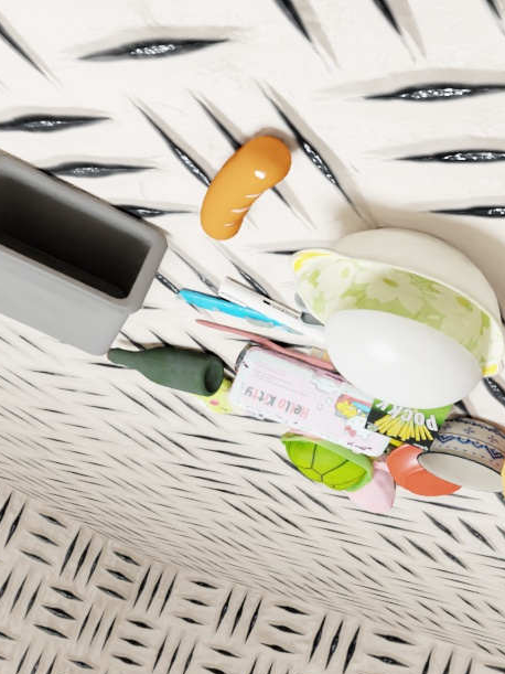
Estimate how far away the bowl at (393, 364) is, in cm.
90.9
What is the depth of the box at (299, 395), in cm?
120.1
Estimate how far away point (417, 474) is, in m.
1.29
